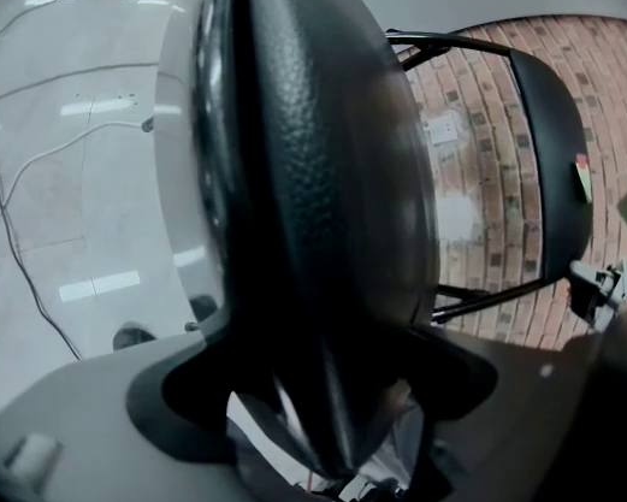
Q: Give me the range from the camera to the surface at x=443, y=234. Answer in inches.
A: approx. 20.2 in
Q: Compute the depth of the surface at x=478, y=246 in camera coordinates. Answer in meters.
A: approx. 0.440 m
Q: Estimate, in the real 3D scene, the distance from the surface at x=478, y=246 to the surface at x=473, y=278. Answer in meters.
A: approx. 0.107 m
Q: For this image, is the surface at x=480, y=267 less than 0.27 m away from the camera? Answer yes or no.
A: no
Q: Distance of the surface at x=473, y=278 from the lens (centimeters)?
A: approx. 46.6 cm
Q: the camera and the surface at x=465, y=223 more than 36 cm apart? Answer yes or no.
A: yes
